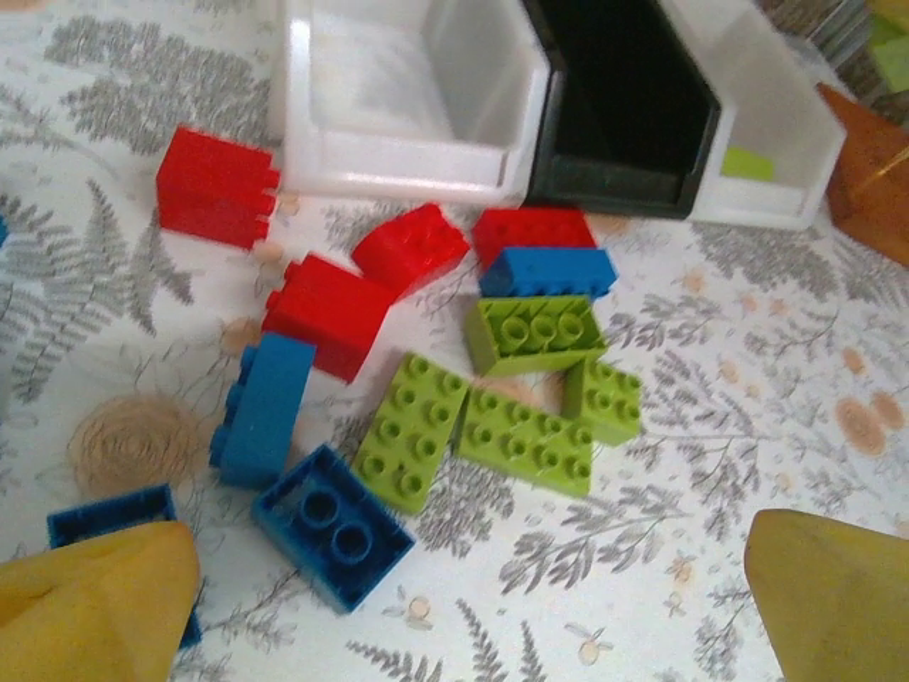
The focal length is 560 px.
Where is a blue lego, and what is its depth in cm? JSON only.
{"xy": [250, 446], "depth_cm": 17.8}
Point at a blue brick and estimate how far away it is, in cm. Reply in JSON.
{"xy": [323, 519], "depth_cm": 19.0}
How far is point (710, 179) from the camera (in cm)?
33.5
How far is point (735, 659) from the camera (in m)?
0.242
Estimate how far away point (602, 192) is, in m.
0.310
